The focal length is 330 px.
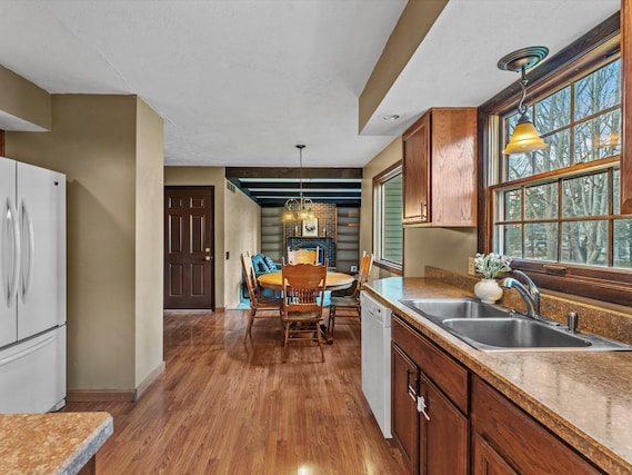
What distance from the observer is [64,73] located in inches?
89.3

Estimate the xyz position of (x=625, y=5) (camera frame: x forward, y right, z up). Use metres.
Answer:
(0.91, 0.81, 0.61)

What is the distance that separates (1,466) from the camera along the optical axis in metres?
0.52

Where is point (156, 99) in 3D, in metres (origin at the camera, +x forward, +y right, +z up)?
(2.72, -1.34, 1.15)

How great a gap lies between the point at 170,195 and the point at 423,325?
503cm

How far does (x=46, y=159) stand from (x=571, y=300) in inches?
139

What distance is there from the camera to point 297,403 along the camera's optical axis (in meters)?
2.58

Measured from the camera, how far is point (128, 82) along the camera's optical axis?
241cm

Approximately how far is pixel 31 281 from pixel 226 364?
183cm

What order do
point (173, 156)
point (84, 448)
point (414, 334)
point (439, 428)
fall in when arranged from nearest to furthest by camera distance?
point (84, 448) → point (439, 428) → point (414, 334) → point (173, 156)

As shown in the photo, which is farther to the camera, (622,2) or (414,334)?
(414,334)

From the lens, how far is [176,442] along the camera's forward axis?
6.83 ft

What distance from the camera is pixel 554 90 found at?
1.75 meters

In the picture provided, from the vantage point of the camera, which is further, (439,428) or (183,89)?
(183,89)

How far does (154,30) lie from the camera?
181cm

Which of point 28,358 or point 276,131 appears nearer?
point 28,358

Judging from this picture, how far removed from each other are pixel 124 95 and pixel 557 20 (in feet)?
9.13

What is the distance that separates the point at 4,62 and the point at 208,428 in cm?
279

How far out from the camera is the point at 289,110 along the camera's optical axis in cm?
302

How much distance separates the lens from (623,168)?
36.3 inches

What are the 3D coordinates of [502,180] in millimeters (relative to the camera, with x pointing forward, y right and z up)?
(2178, 1177, 360)

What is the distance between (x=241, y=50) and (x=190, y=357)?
2955mm

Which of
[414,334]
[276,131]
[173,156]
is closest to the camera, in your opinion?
[414,334]
